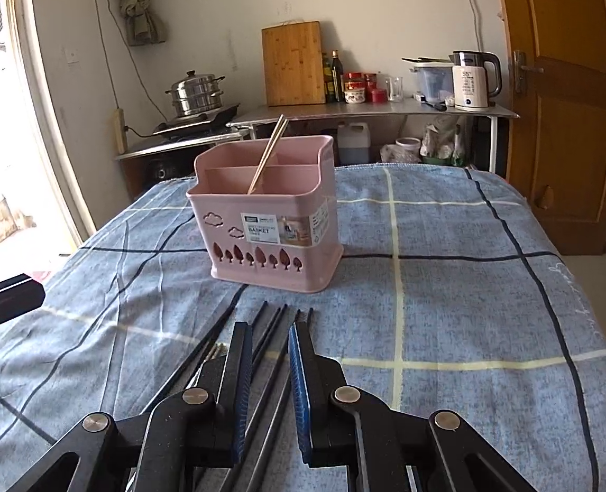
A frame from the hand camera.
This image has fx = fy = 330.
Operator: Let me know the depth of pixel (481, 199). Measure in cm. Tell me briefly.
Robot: Roughly 47 cm from the viewpoint.
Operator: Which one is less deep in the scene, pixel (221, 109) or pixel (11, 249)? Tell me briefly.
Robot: Should be pixel (221, 109).
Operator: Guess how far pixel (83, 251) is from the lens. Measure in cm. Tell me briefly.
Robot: Looks like 48 cm.
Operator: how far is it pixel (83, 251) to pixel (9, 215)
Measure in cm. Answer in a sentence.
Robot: My estimate is 382 cm.
